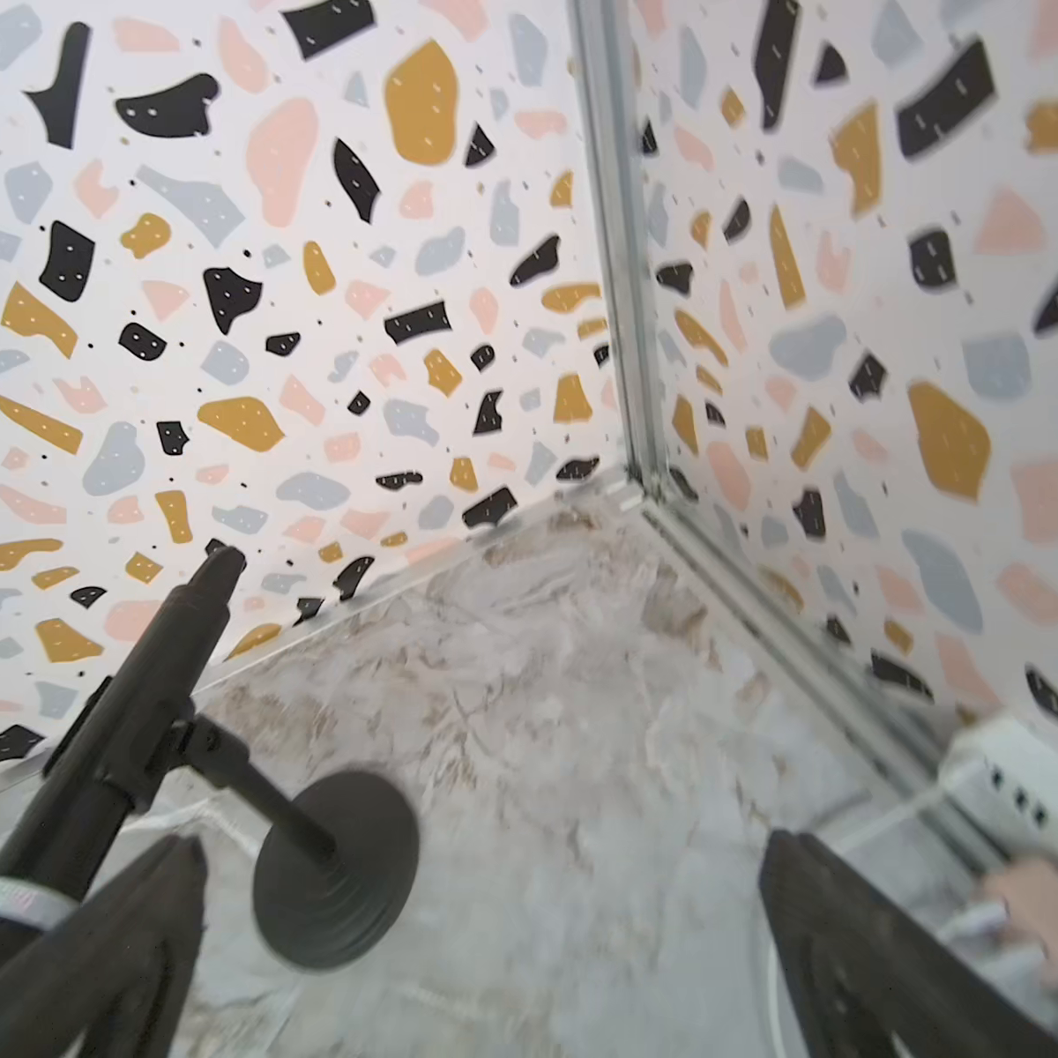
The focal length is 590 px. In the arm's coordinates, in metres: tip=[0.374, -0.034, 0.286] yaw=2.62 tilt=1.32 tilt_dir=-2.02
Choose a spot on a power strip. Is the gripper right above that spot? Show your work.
Power strip: at (1041, 806)
Spot straight below the gripper: below the image
Error right in the image ≈ 0.211 m
Error up in the image ≈ 0.100 m
Image right, in the arm's axes = (cos(yaw), sin(yaw)) = (cos(2.62), sin(2.62)) = (-0.867, 0.498)
Image up, in the arm's axes = (-sin(yaw), cos(yaw)) = (-0.498, -0.867)
Move = error right × image right + error up × image up = 0.211 × (-0.867, 0.498) + 0.100 × (-0.498, -0.867) = (-0.233, 0.018) m
Target = tip + move = (0.374, -0.034) + (-0.233, 0.018) = (0.141, -0.016) m
Distance to move = √((-0.233)² + 0.018²) = 0.234 m
Lined up (within 0.02 m)? 0.234 ≥ 0.02, so no
